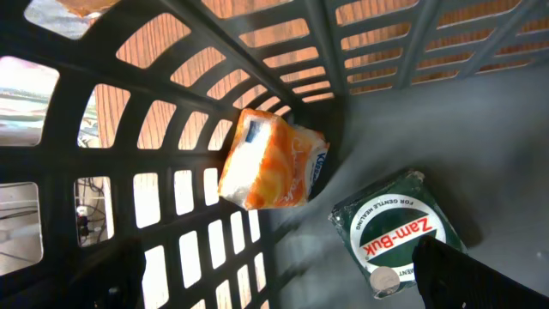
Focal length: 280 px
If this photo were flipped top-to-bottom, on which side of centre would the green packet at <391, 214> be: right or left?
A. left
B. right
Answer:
B
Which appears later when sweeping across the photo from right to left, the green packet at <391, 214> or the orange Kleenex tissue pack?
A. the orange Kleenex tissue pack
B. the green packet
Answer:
A
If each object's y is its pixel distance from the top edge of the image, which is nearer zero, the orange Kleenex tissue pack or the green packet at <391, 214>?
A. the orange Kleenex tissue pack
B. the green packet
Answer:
A
